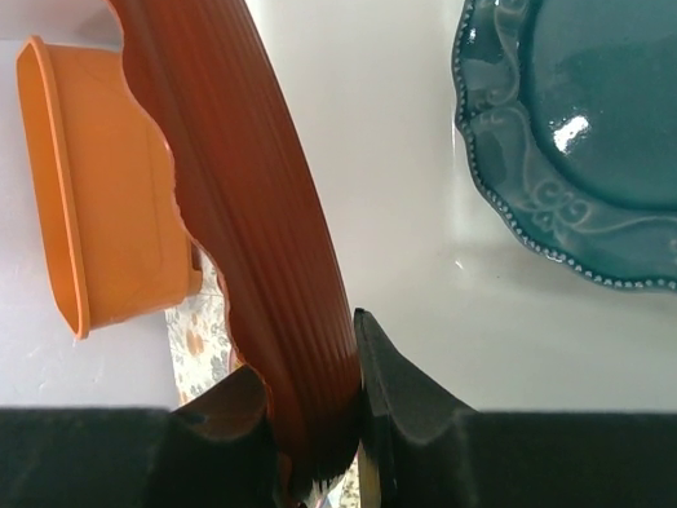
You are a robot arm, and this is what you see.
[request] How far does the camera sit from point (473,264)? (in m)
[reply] About 0.326 m.
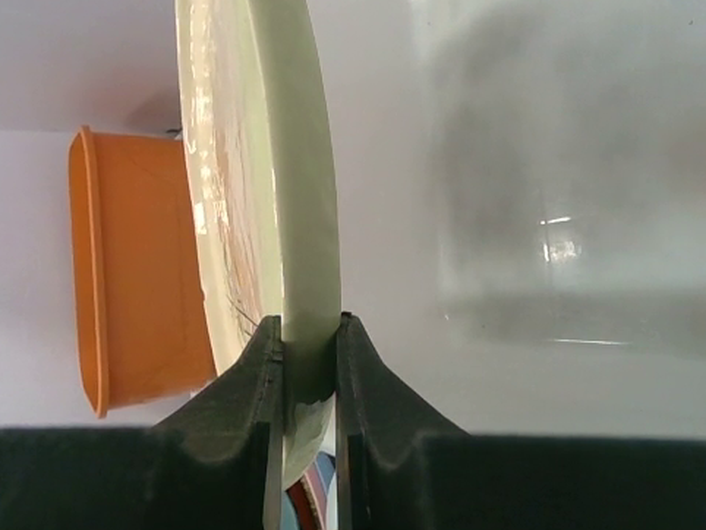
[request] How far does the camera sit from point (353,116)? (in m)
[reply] About 0.459 m.
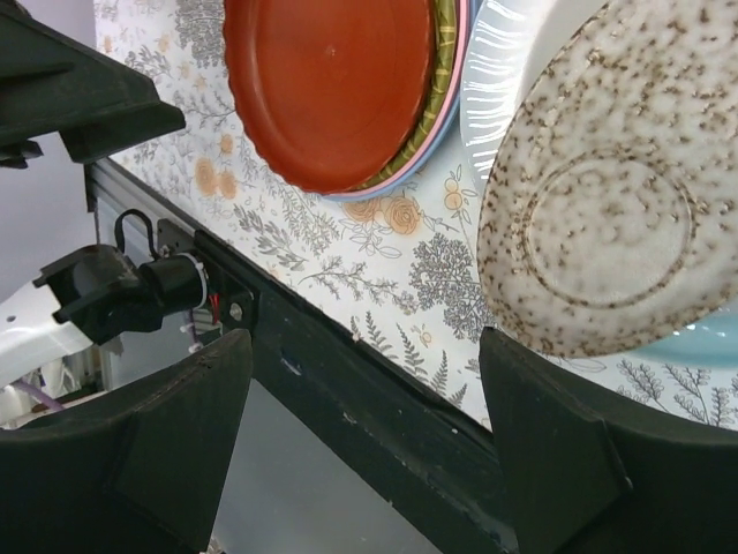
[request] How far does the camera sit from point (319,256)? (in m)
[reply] About 0.386 m.
